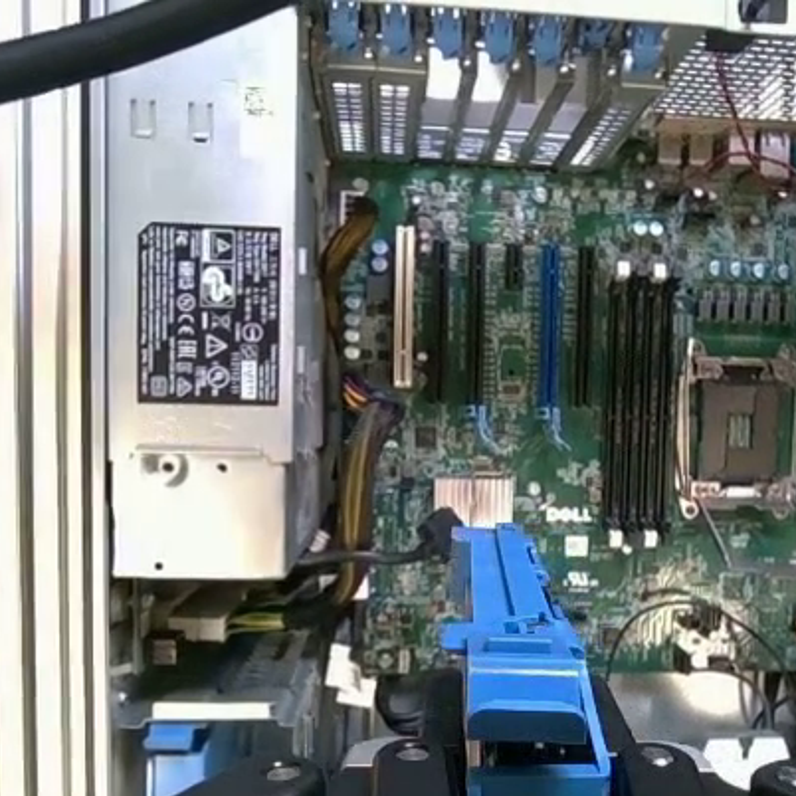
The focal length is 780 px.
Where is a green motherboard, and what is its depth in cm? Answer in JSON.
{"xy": [741, 262], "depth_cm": 45.1}
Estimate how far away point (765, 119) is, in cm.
40.7
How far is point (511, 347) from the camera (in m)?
0.442
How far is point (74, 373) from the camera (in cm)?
44.1
